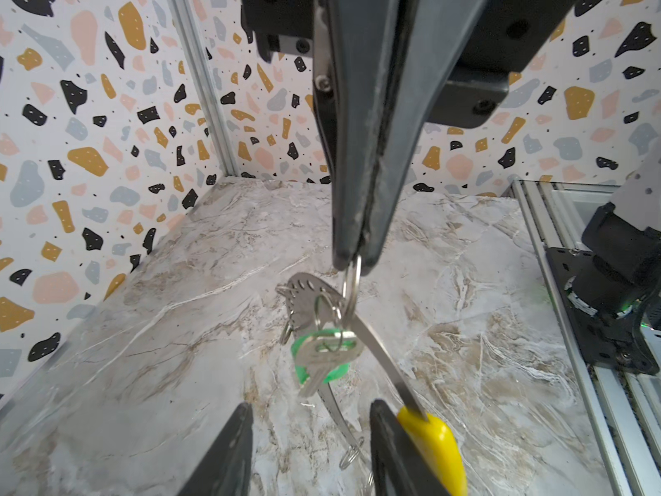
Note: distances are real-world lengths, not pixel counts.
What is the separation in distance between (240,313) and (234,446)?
0.395 metres

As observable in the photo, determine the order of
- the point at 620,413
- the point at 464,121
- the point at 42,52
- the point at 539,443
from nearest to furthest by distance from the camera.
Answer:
the point at 464,121
the point at 539,443
the point at 620,413
the point at 42,52

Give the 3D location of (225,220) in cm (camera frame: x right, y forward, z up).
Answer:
(-24.4, 62.2, 5.7)

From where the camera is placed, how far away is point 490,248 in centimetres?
52.1

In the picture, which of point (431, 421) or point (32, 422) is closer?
point (431, 421)

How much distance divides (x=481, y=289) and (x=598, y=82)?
41.5 cm

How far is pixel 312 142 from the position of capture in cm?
72.2

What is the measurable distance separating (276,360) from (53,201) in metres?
0.423

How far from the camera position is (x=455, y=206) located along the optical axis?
617mm

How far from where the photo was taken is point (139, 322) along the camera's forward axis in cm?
43.4

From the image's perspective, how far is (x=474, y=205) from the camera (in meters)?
0.613

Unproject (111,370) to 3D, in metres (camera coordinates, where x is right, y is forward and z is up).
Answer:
(-0.324, 0.376, -0.168)

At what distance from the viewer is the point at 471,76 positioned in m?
0.109

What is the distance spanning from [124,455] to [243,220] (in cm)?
43.1

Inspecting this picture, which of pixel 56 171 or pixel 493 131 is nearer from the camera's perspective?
pixel 56 171

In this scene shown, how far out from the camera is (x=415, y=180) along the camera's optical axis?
0.726 metres

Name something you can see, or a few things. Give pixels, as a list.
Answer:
- keyring (351, 291)
- green tag (338, 372)

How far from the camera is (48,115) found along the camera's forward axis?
1.290ft
